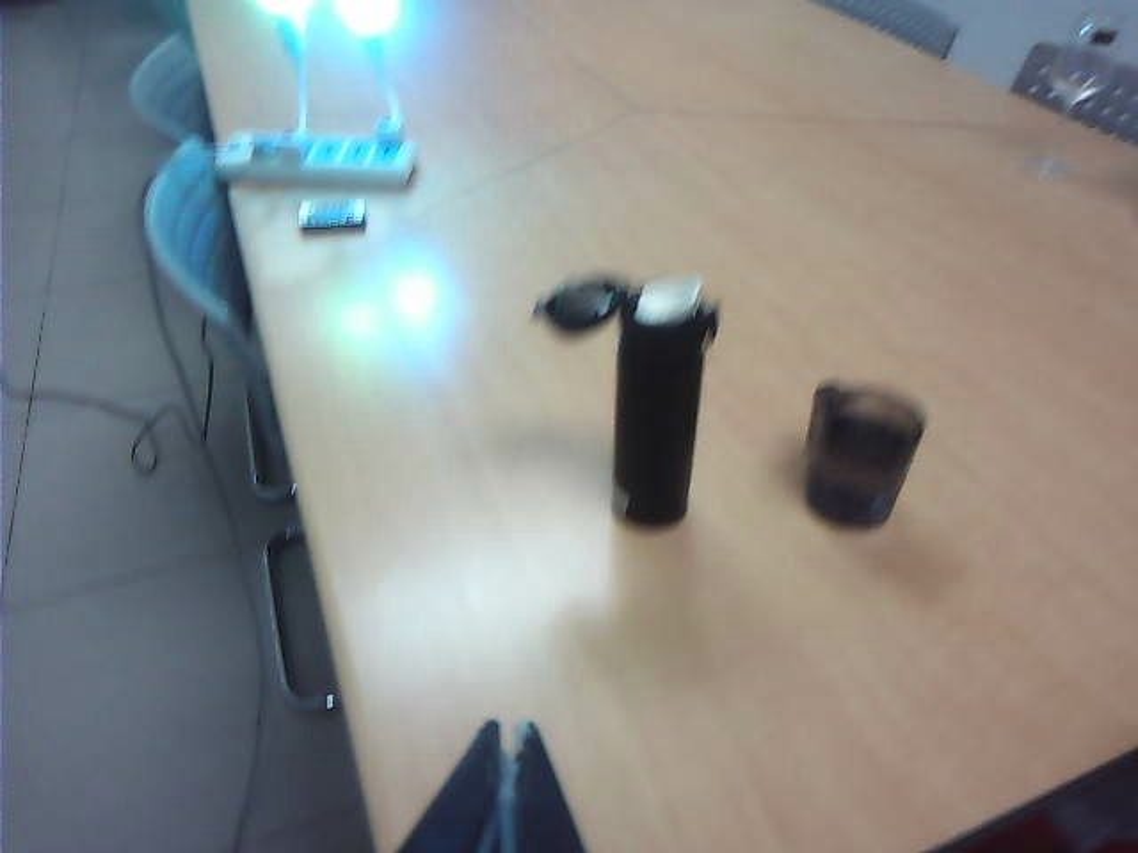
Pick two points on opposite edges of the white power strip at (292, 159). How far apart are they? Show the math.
Actual span: about 27.9 cm
Edges: (215, 157), (413, 163)
Span in the image = sqrt((413 - 215)^2 + (163 - 157)^2) = 198 px
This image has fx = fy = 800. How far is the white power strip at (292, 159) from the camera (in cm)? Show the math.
Depth = focal length * actual span / span in the image = 800 * 27.9 / 198 = 112.7 cm
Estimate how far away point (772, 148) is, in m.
1.317
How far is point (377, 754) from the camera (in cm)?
51.3
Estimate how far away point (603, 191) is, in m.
1.186
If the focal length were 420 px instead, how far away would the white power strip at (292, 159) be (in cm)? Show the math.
Depth = focal length * actual span / span in the image = 420 * 27.9 / 198 = 59.2 cm
